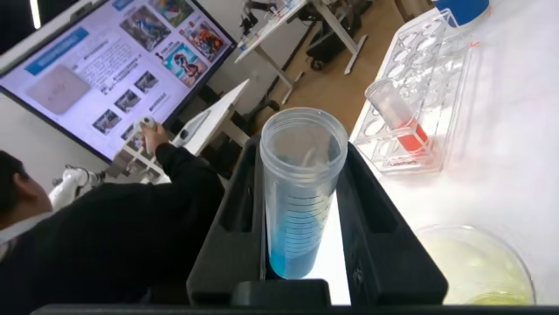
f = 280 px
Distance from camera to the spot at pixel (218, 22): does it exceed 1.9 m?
Yes.

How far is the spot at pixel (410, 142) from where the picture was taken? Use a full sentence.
In this image, the depth of the spot at pixel (410, 142) is roughly 0.33 m.

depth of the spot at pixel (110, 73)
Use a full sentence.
From where the picture was taken, the spot at pixel (110, 73) is about 2.67 m away.

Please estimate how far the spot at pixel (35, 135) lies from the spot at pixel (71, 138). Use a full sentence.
Taking depth into account, the spot at pixel (35, 135) and the spot at pixel (71, 138) are 0.29 m apart.

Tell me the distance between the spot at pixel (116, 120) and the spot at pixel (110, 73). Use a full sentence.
The straight-line distance between the spot at pixel (116, 120) and the spot at pixel (110, 73) is 0.46 m.

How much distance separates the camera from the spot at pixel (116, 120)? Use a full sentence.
From the viewpoint of this photo, the spot at pixel (116, 120) is 2.62 m away.

